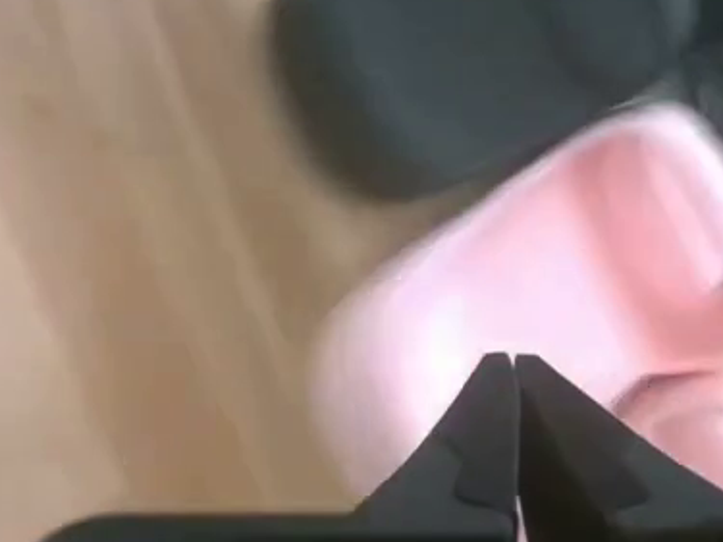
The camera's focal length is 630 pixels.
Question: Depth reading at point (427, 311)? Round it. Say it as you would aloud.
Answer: eighteen centimetres

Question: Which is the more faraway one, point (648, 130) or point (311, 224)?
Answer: point (311, 224)

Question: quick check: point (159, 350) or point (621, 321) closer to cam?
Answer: point (621, 321)

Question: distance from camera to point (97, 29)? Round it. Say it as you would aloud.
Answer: thirty-two centimetres

